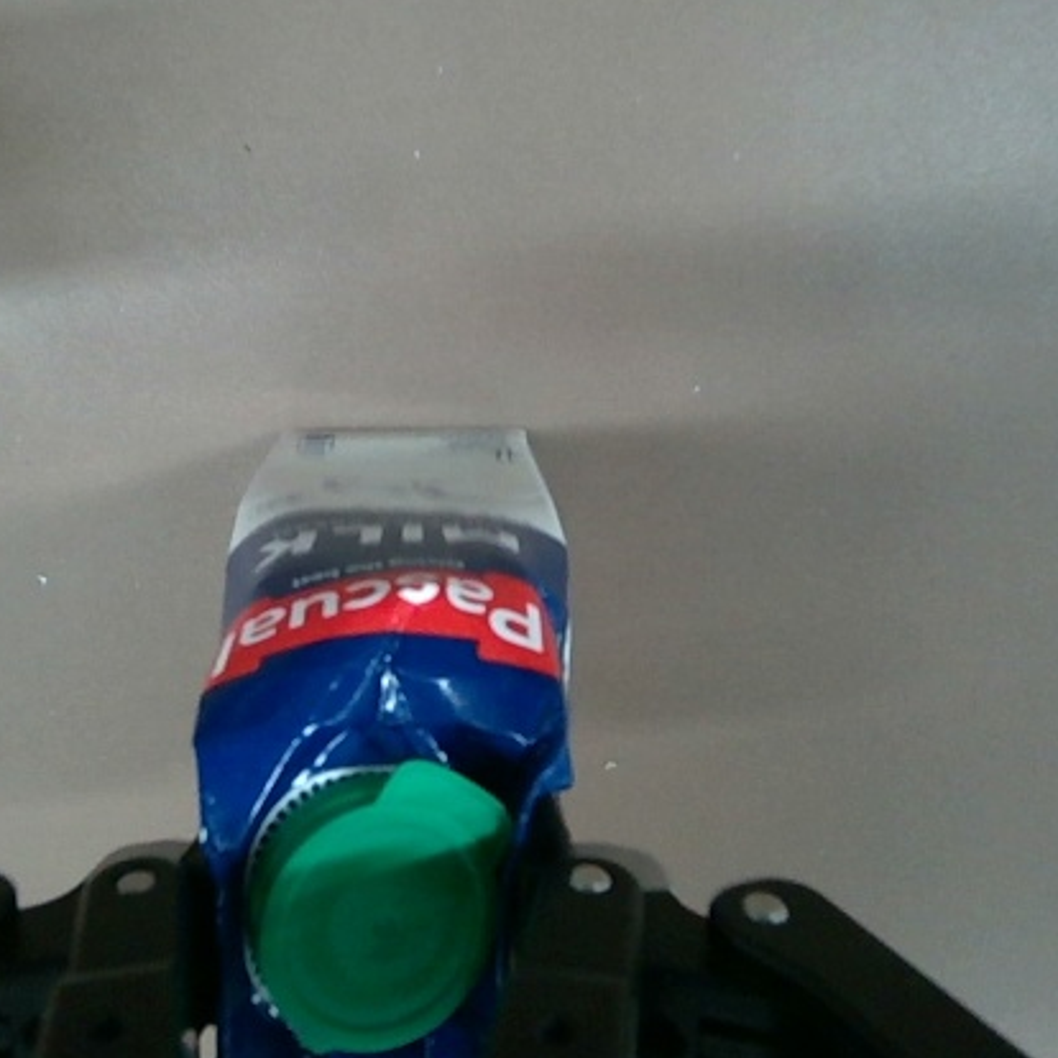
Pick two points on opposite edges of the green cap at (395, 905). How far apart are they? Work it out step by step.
True span ≈ 3.2 cm
Endpoints: (243, 911), (499, 902)
Span in the image = √((499 − 243)² + (911 − 902)²) = 256 px
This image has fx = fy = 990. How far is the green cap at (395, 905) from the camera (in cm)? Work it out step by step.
Distance from the camera = focal length × true span ÷ span in the image = 990 × 3.2 ÷ 256 = 12.4 cm
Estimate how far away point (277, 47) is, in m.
0.284
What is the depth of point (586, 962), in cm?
9.6
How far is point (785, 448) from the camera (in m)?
0.312
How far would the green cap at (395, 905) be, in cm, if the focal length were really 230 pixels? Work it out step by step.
Distance from the camera = focal length × true span ÷ span in the image = 230 × 3.2 ÷ 256 = 2.9 cm
